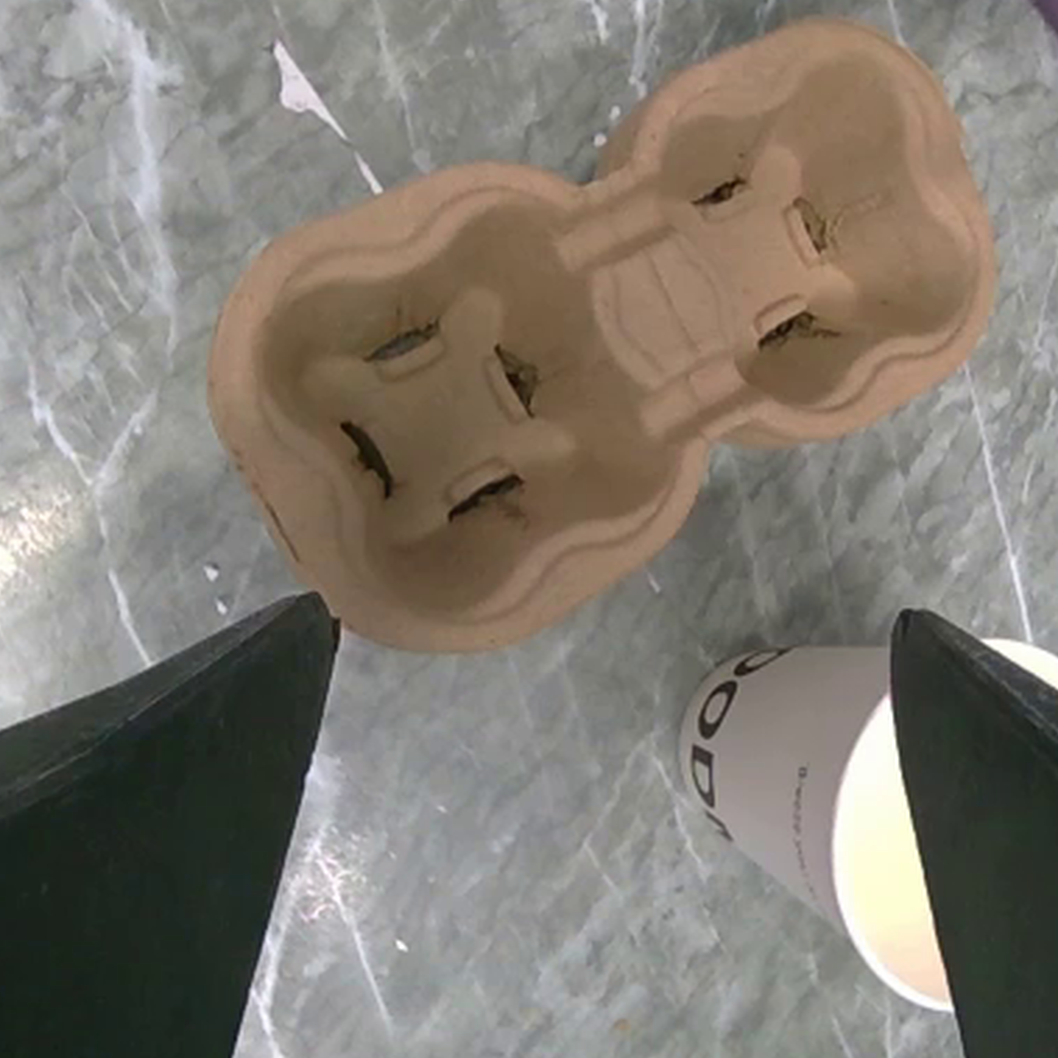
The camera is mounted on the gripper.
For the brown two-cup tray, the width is 3.6 inches.
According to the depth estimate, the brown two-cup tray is 11.6 inches from the camera.
